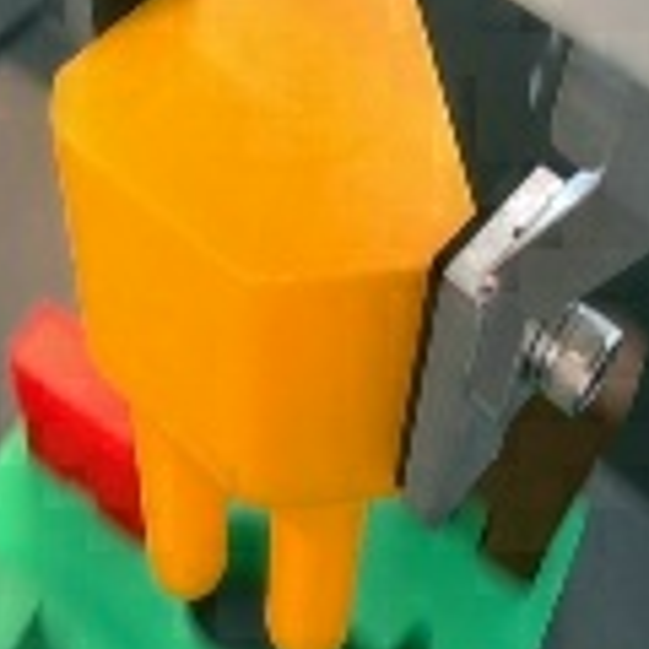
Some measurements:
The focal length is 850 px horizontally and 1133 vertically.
I'd like the distance from the camera to pixel [45, 392]. -> About 12.6 inches.
How far away from the viewer does pixel [348, 348] sit? -> About 4.8 inches.
is pixel [413, 321] nearer to camera compared to pixel [45, 402]
True or false? -> true
i need the depth for pixel [494, 613] -> 13.9 inches or so.
Could you estimate how far pixel [586, 213] is from the camera? -> 4.1 inches, roughly.
Can you estimate how far pixel [45, 392] is from pixel [586, 213]? -> Straight line: 10.2 inches.
What's the distance between pixel [348, 348] and pixel [413, 321]? -> 0.4 inches
how far is pixel [494, 613] from pixel [45, 402] in real life -> They're about 7.7 inches apart.
